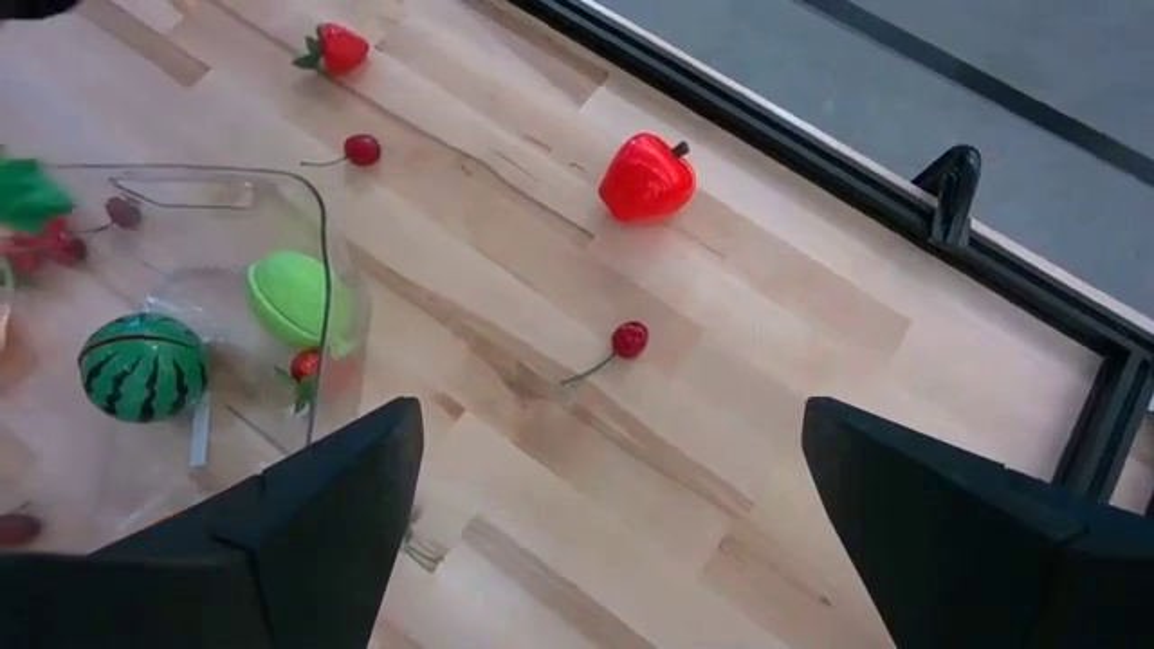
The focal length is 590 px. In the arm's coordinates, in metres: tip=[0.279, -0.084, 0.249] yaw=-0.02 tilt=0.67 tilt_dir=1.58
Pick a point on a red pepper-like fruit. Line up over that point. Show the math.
Red pepper-like fruit: at (644, 177)
Where the gripper would land: (603, 483)
Offset right in the picture ≈ 0.026 m
Offset up in the picture ≈ 0.184 m
Picture right, in the arm's axes = (cos(yaw), sin(yaw)) = (cos(-0.02), sin(-0.02)) = (1.000, -0.020)
Picture up, in the arm's axes = (-sin(yaw), cos(yaw)) = (0.020, 1.000)
Move = offset right × picture right + offset up × picture up = 0.026 × (1.000, -0.020) + 0.184 × (0.020, 1.000) = (0.030, 0.183) m
New position = tip + move = (0.279, -0.084) + (0.030, 0.183) = (0.309, 0.099) m
Distance to move = √(0.030² + 0.183²) = 0.185 m
Lined up before moving (within 0.02 m)? 0.185 ≥ 0.02, so no
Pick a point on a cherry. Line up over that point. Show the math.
Cherry: at (628, 339)
Where the gripper would land: (603, 483)
Offset right in the picture ≈ 0.016 m
Offset up in the picture ≈ 0.085 m
Picture right, in the arm's axes = (cos(yaw), sin(yaw)) = (cos(-0.02), sin(-0.02)) = (1.000, -0.020)
Picture up, in the arm's axes = (-sin(yaw), cos(yaw)) = (0.020, 1.000)
Move = offset right × picture right + offset up × picture up = 0.016 × (1.000, -0.020) + 0.085 × (0.020, 1.000) = (0.018, 0.085) m
New position = tip + move = (0.279, -0.084) + (0.018, 0.085) = (0.297, 0.001) m
Distance to move = √(0.018² + 0.085²) = 0.087 m
Lined up before moving (within 0.02 m)? 0.087 ≥ 0.02, so no
